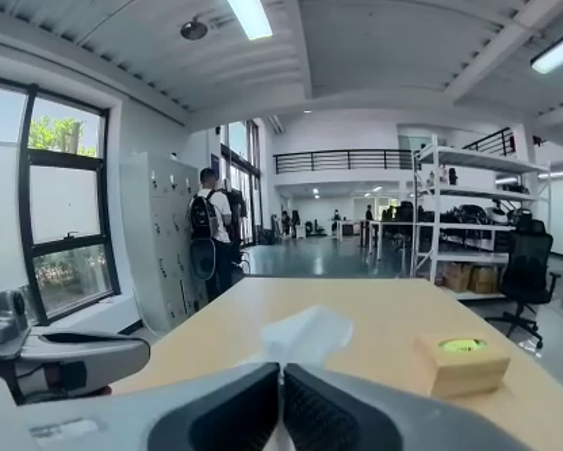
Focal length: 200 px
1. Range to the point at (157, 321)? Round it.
About 181cm.
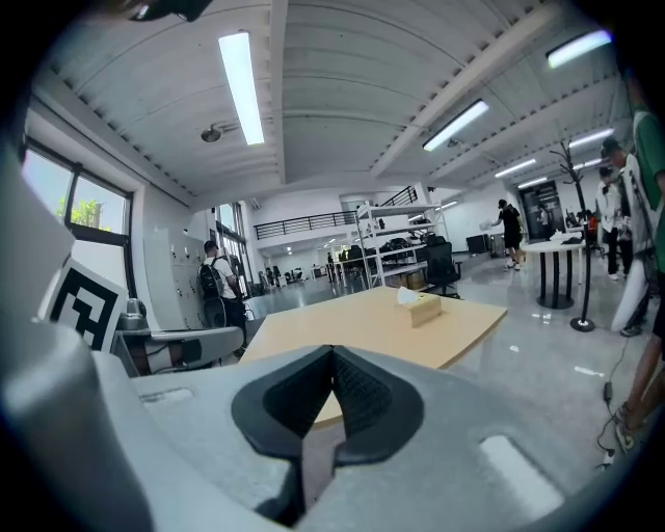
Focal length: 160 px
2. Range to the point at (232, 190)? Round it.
About 240cm.
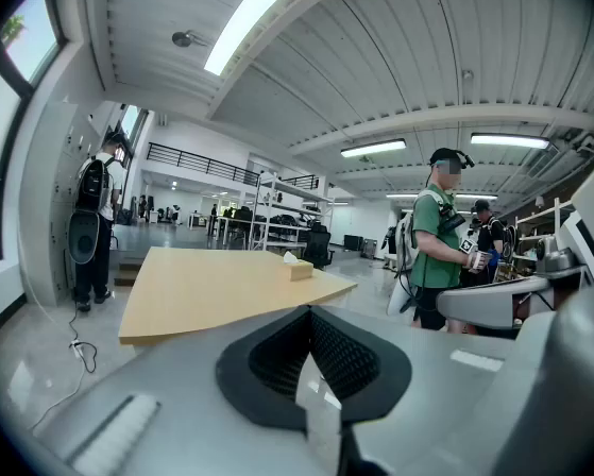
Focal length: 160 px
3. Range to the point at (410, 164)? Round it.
About 303cm.
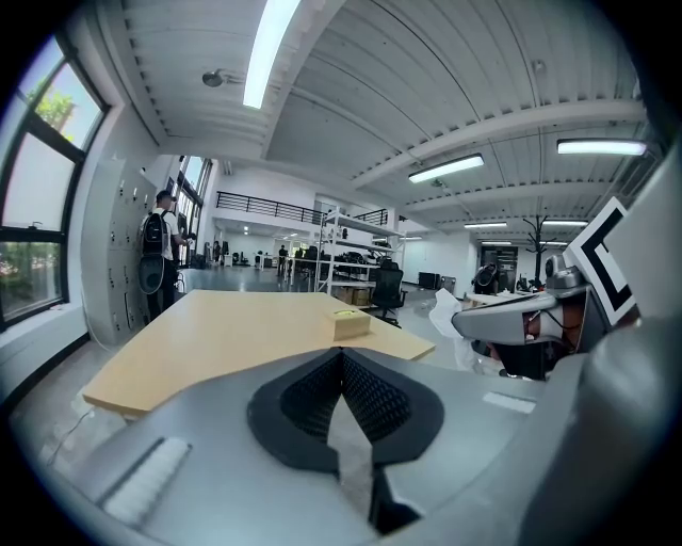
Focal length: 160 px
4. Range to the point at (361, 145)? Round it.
About 211cm.
